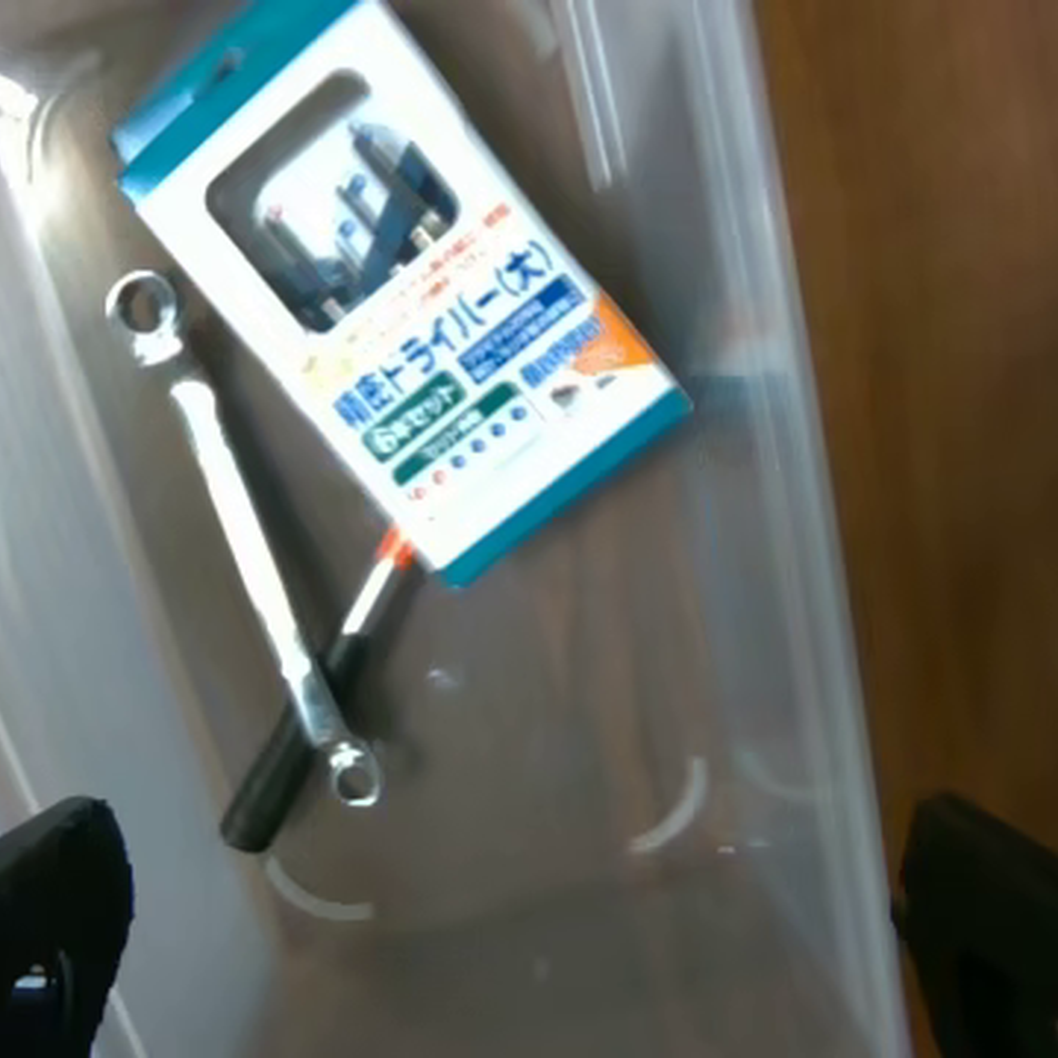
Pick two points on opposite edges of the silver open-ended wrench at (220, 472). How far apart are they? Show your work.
Real size ≈ 17.6 cm
Edges: (127, 274), (376, 800)
Size in pixels = sqrt((376 - 127)^2 + (800 - 274)^2) = 582 px
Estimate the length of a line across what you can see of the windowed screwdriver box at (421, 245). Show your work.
Real size ≈ 7.4 cm
Edges: (267, 365), (509, 178)
Size in pixels = sqrt((509 - 267)^2 + (365 - 178)^2) = 306 px
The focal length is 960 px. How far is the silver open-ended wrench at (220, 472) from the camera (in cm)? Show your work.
Distance = focal length * real size / size in pixels = 960 * 17.6 / 582 = 29.0 cm
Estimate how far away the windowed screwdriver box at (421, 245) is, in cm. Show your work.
Distance = focal length * real size / size in pixels = 960 * 7.4 / 306 = 23.2 cm
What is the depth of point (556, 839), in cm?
31.7
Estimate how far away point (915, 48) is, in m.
0.26
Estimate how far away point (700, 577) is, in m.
0.29
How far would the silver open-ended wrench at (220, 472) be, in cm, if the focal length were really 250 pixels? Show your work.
Distance = focal length * real size / size in pixels = 250 * 17.6 / 582 = 7.6 cm
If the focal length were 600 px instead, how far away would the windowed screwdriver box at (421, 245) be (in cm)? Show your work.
Distance = focal length * real size / size in pixels = 600 * 7.4 / 306 = 14.5 cm
